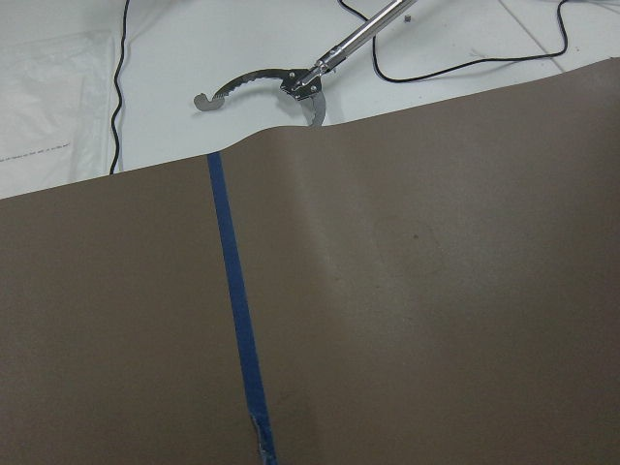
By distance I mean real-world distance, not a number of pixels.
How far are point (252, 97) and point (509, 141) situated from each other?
1.053 feet

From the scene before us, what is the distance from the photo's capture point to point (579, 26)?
59.7 centimetres

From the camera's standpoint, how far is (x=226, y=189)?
33.0 centimetres

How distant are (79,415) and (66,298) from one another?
0.077m

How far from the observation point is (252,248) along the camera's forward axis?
0.301 m

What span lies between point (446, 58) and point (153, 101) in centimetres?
37.5

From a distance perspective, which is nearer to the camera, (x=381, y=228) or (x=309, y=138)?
(x=381, y=228)

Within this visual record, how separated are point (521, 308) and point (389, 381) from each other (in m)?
0.091

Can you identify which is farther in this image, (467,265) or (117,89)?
(117,89)

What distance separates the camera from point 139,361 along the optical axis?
0.862 feet

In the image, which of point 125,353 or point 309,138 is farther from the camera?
point 309,138

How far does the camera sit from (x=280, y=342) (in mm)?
264

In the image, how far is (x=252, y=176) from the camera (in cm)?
33.3

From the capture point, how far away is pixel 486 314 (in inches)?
10.46

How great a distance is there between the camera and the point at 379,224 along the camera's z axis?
0.305 metres

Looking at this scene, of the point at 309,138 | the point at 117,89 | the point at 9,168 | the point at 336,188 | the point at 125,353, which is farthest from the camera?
the point at 117,89

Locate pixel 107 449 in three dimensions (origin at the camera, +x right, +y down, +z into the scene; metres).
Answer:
(-0.108, 0.113, 0.238)

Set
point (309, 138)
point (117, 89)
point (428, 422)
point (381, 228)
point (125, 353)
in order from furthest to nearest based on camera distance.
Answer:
1. point (117, 89)
2. point (309, 138)
3. point (381, 228)
4. point (125, 353)
5. point (428, 422)

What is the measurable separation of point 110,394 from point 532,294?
0.252 meters

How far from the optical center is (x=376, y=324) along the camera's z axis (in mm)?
267

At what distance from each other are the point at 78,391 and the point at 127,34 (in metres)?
0.549

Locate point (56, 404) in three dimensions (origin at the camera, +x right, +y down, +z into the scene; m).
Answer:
(-0.143, 0.095, 0.252)

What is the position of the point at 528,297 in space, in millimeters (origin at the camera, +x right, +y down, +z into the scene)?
(130, 38, 270)
